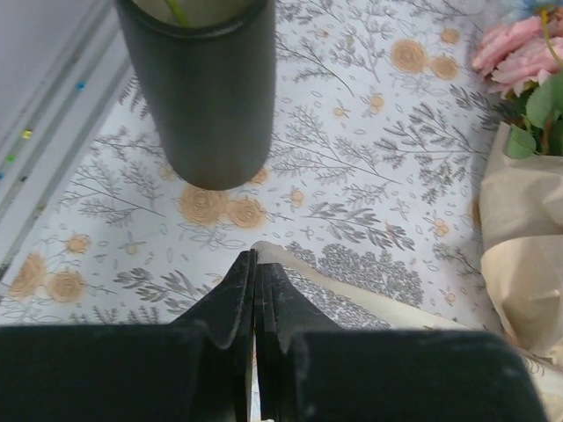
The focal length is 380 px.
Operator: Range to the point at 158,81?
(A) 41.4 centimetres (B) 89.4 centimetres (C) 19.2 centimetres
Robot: (C) 19.2 centimetres
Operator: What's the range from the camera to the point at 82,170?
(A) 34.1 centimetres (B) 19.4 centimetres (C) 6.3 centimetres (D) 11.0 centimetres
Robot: (A) 34.1 centimetres
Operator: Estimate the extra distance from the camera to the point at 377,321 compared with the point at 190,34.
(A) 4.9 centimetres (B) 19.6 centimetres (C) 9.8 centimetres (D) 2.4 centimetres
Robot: (B) 19.6 centimetres
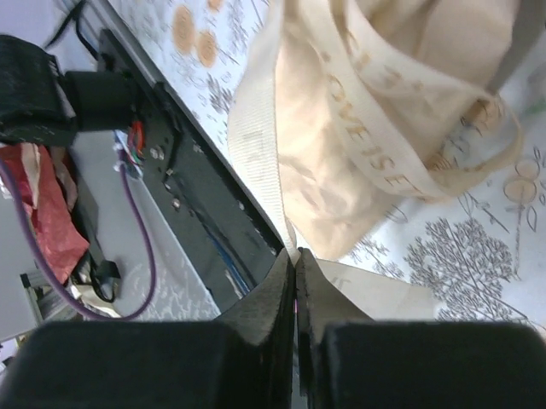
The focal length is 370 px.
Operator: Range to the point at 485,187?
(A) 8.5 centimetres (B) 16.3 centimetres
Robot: (B) 16.3 centimetres
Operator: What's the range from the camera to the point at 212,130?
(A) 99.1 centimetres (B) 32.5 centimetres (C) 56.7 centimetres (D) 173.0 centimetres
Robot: (B) 32.5 centimetres
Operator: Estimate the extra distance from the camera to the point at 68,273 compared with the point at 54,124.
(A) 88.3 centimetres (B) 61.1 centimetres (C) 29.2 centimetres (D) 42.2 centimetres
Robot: (D) 42.2 centimetres
